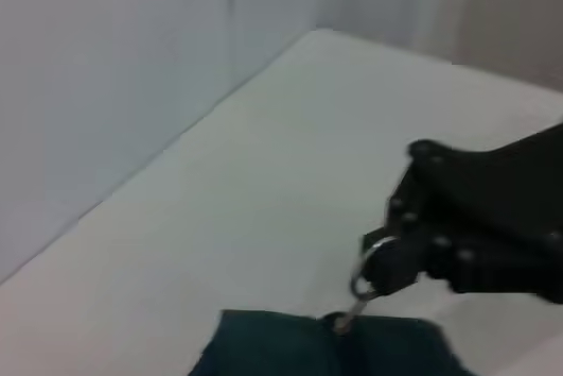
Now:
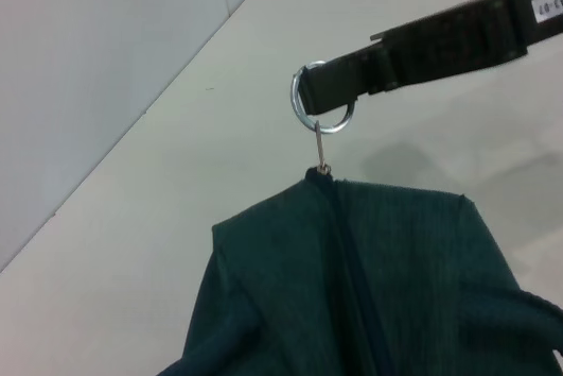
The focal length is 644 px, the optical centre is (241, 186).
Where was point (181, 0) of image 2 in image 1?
[194, 73]
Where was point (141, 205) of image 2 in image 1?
[126, 253]
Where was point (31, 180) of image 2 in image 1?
[31, 211]
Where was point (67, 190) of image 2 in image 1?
[58, 226]
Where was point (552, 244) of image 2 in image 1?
[489, 354]
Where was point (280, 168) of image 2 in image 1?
[259, 241]
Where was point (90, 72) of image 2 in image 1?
[104, 124]
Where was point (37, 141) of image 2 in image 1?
[45, 178]
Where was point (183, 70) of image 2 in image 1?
[182, 134]
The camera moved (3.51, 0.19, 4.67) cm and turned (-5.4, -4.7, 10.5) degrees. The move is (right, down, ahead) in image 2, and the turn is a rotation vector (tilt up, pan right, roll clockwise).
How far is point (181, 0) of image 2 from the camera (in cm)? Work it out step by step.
Same point in image 1: (194, 73)
Lens distortion: small
Without the rotation = (194, 73) rotated by (5.4, 4.7, -10.5) degrees = (220, 16)
Disparity in x = 220 - 181 = 39 px
Pixels from centre = 220 - 241 = -21 px
Depth = (focal length · move right - pixels from centre · move ahead) / disparity = (644 · 3.51 - (-21) · 4.67) / 39 = (2260.44 - (-98.07)) / 39 = 2358.51 / 39 = 60.5 cm
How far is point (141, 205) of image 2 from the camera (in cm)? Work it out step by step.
Same point in image 1: (126, 253)
Lens distortion: small
Without the rotation = (126, 253) rotated by (5.4, 4.7, -10.5) degrees = (189, 207)
Disparity in x = 189 - 141 = 48 px
Pixels from centre = 189 - 241 = -52 px
Depth = (focal length · move right - pixels from centre · move ahead) / disparity = (644 · 3.51 - (-52) · 4.67) / 48 = (2260.44 - (-242.84)) / 48 = 2503.28 / 48 = 52.2 cm
